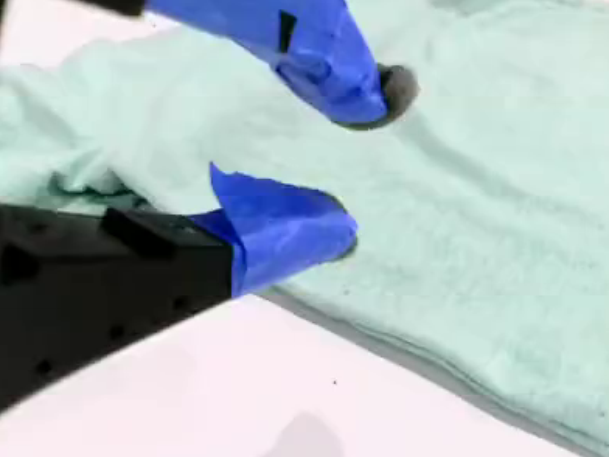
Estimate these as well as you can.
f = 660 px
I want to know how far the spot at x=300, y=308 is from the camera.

Roughly 6.6 in

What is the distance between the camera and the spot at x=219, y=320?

Roughly 6.6 in

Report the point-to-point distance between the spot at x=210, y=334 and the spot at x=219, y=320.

Roughly 0.2 in

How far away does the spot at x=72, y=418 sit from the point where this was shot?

Roughly 5.9 in

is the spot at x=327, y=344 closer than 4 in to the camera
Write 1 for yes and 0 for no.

0

